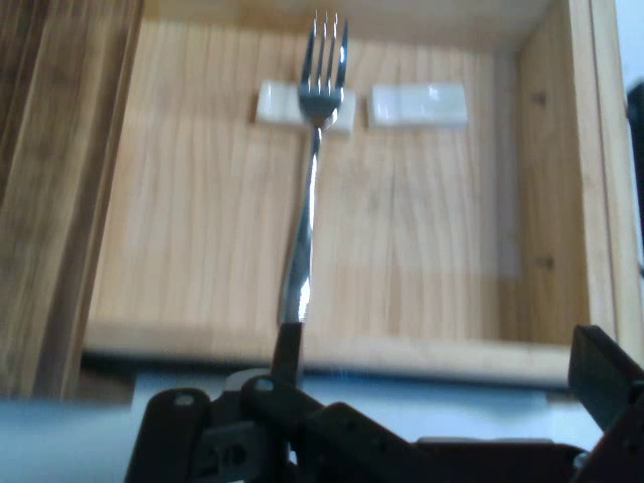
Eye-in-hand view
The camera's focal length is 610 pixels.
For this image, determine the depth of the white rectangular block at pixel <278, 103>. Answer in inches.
18.0 inches

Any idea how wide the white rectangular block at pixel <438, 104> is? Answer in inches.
1.3 inches

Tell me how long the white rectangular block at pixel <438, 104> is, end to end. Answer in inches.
2.9 inches

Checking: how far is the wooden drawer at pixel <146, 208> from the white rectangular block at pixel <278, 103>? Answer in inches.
4.9 inches

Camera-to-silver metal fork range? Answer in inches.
17.9 inches

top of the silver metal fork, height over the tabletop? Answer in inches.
1.8 inches

